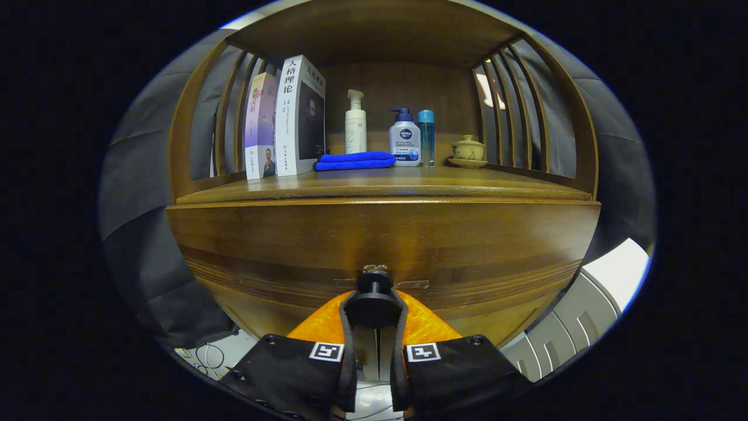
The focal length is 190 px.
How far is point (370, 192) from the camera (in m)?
0.14
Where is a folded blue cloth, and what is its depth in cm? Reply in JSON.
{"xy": [355, 161], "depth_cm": 30.7}
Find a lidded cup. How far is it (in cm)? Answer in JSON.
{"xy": [468, 149], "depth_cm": 33.6}
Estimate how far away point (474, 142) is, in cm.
33.5
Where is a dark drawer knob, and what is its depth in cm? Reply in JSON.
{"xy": [375, 282], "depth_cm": 13.4}
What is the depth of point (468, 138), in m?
0.35
